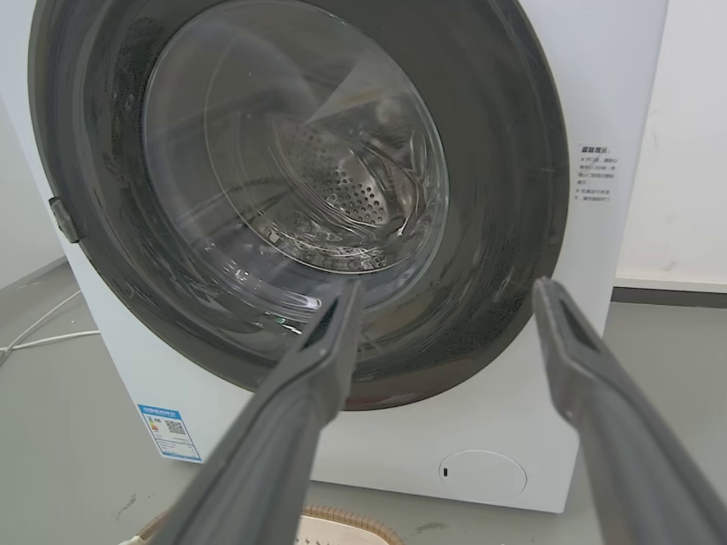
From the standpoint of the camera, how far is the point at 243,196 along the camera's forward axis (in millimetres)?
512

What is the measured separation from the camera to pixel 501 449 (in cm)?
53.9

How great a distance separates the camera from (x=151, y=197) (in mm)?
495

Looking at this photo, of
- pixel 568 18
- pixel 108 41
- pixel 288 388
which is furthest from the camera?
pixel 108 41

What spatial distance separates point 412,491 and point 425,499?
3.1 cm

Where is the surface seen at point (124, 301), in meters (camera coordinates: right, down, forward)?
(-0.267, 0.032, 0.539)

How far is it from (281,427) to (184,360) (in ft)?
1.929

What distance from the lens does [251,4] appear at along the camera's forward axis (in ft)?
1.216

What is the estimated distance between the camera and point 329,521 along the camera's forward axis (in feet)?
1.603

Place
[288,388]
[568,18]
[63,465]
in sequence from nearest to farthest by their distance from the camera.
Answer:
[288,388] < [568,18] < [63,465]

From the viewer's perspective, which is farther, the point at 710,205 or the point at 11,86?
the point at 710,205

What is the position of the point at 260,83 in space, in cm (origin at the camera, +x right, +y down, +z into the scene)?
(-9.8, -18.1, 43.4)

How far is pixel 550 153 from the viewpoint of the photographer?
0.992ft

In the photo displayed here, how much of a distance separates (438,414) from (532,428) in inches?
4.59

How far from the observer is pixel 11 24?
447mm

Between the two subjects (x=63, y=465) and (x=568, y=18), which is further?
(x=63, y=465)

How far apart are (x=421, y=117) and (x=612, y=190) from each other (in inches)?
6.89

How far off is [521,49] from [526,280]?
0.180 metres

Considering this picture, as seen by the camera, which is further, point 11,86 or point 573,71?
point 11,86

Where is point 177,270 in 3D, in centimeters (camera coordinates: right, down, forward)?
(-20.4, -0.3, 52.2)

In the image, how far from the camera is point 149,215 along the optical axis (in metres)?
0.501

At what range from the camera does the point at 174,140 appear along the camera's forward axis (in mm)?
475

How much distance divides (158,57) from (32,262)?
139.5 cm
